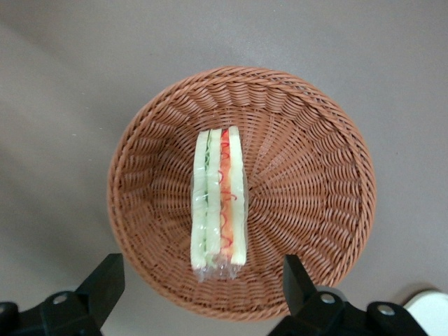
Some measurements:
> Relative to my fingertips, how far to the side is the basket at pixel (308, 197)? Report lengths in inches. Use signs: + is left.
-4.5
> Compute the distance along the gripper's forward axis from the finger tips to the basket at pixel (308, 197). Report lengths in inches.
6.7
